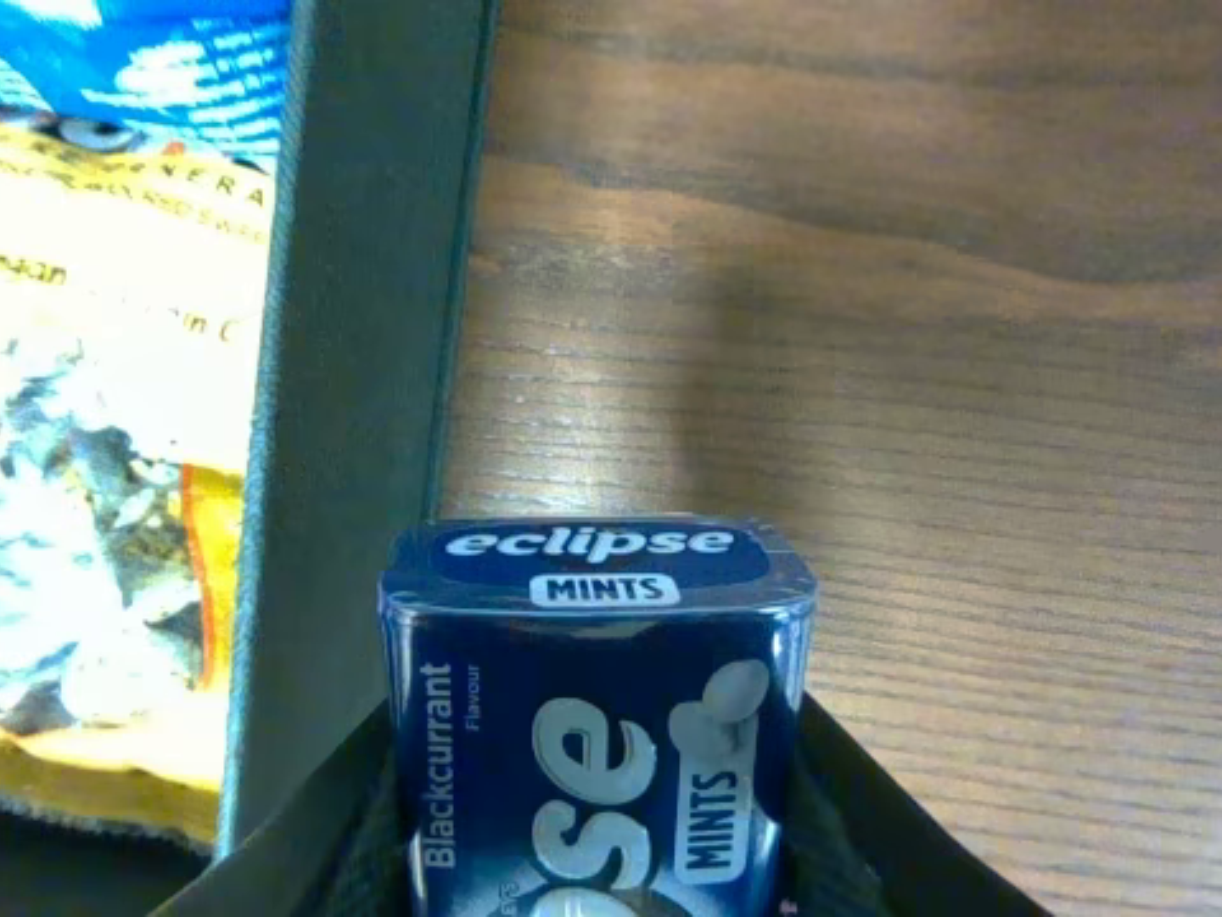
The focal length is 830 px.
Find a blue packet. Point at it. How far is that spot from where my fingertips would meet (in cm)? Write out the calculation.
Where the fingertips would meet: pixel (581, 758), depth ~ 9.5 cm
Blue packet: pixel (599, 638), depth ~ 6.9 cm
Ahead = object depth - fingertip depth = 6.9 - 9.5 = -2.6 cm
Right of the fingertips ~ 0.2 cm
Down from the fingertips ~ -2.0 cm
Straight-line distance = sqrt(ahead**2 + right**2 + down**2) = sqrt((-2.6)**2 + 0.2**2 + (-2.0)**2) = 3.3 cm
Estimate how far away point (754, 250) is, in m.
0.164
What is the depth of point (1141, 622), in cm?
16.6
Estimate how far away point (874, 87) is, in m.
0.159
